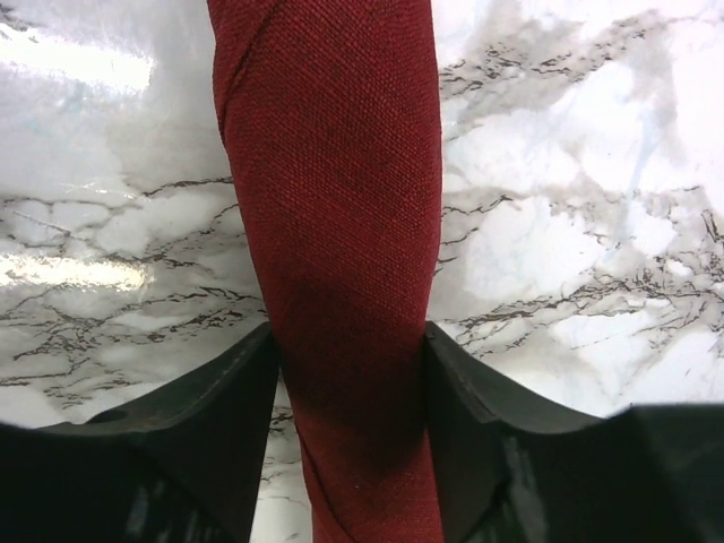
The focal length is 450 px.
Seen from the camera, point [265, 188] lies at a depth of 104 millimetres.
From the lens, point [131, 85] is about 117 millimetres away.
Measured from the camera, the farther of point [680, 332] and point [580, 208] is point [680, 332].
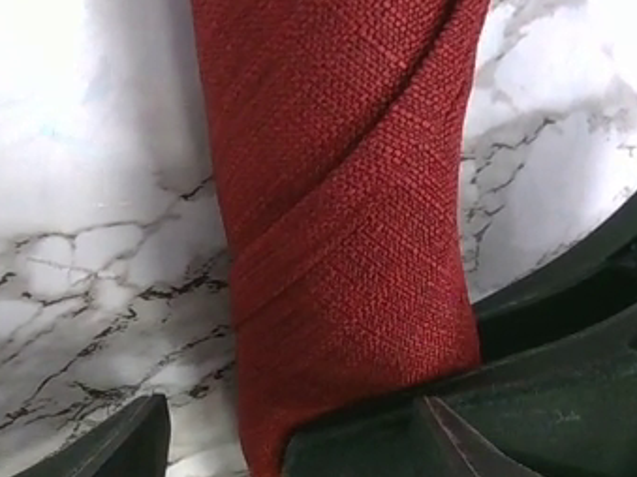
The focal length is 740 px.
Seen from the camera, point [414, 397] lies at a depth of 146 millimetres.
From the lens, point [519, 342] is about 173 millimetres away.
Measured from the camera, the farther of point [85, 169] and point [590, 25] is point [590, 25].
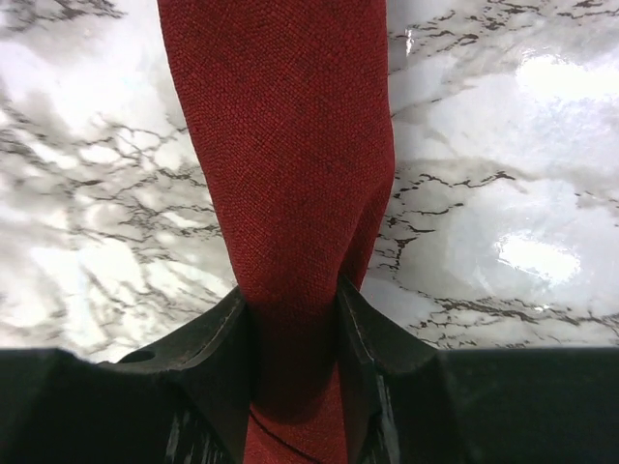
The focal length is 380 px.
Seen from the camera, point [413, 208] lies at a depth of 132 millimetres.
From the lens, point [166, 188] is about 166 millimetres away.
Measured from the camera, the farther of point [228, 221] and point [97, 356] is point [97, 356].
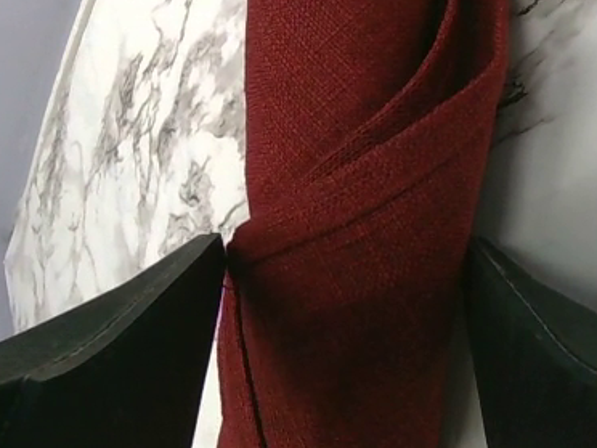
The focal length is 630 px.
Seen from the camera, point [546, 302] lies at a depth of 98 millimetres.
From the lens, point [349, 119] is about 126 millimetres away.
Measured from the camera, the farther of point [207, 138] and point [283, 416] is point [207, 138].
